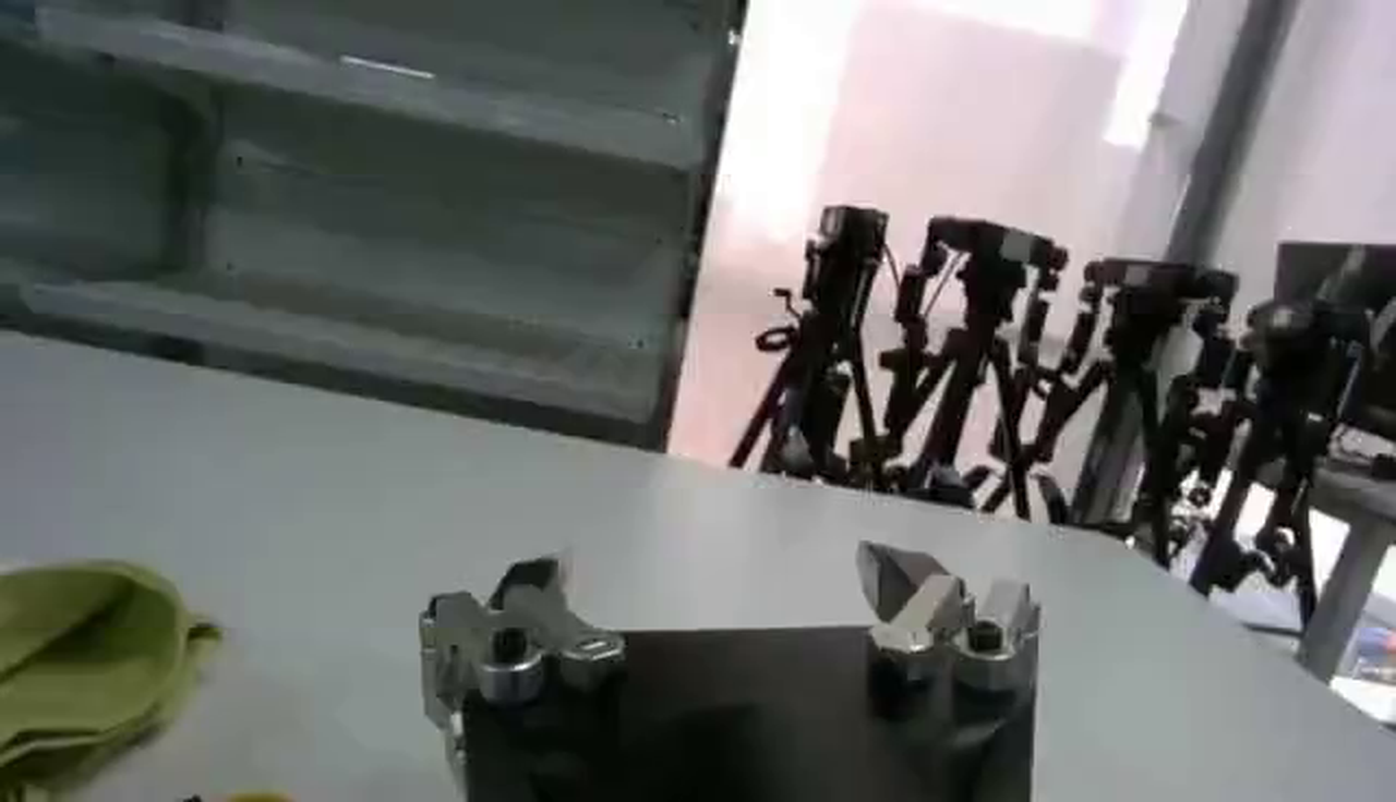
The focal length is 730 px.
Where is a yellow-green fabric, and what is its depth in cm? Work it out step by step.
Position in the image: (103, 641)
Edges: (109, 563), (109, 757)
Span in the image = 757 − 563 = 194 px
True span ≈ 6.3 cm
Distance from the camera = focal length × true span ÷ span in the image = 730 × 6.3 ÷ 194 = 23.7 cm
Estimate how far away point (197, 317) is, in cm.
102.6
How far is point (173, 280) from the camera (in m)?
1.203
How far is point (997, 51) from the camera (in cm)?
151.2
